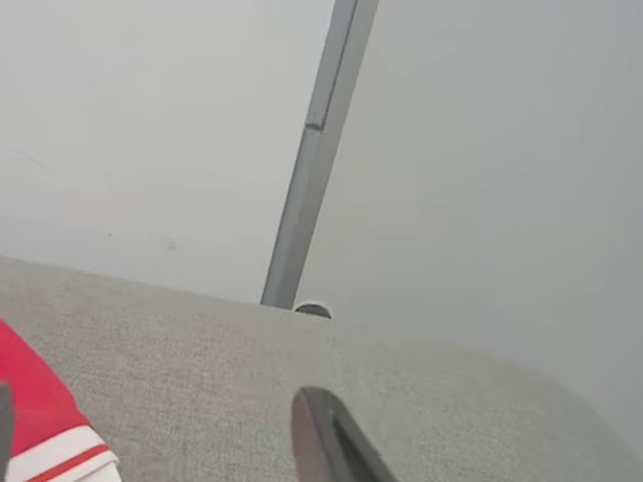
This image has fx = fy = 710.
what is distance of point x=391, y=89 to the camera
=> 68.2 cm
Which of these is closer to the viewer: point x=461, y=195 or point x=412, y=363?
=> point x=412, y=363
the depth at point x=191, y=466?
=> 31.3 cm
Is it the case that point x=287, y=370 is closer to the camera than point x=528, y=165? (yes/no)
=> yes
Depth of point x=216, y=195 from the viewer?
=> 68.7 cm
